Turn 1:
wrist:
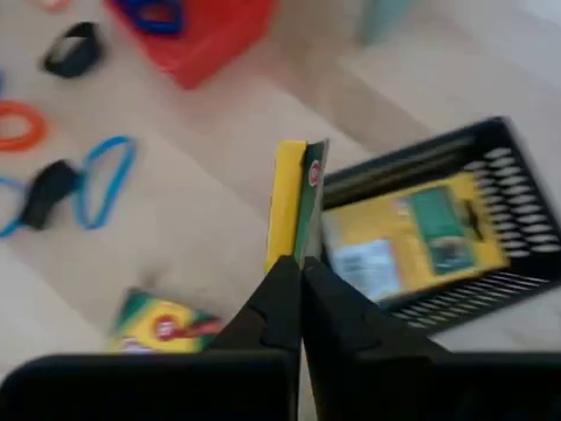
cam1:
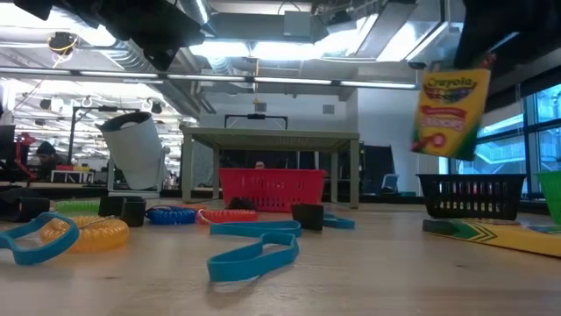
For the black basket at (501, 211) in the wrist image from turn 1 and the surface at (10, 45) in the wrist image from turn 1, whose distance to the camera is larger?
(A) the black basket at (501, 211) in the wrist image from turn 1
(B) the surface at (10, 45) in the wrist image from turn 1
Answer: (B)
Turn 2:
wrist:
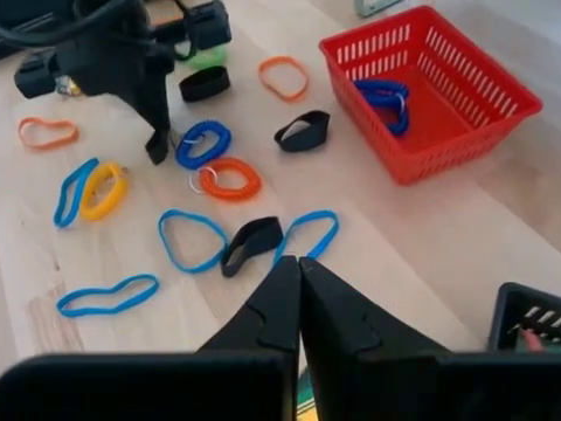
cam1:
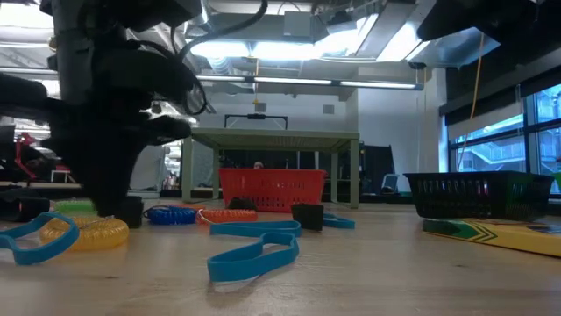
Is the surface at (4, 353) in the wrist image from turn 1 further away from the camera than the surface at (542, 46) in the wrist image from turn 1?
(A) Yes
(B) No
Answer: (B)
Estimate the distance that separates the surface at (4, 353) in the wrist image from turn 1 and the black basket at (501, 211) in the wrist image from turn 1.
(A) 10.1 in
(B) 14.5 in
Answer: (B)
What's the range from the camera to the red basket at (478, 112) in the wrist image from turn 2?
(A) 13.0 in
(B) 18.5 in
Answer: (A)
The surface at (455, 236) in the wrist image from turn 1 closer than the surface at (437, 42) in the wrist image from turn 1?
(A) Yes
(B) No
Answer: (A)
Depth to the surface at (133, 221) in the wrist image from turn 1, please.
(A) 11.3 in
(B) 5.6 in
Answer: (A)
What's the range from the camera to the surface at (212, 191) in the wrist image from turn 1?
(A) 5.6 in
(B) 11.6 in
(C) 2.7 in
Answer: (B)
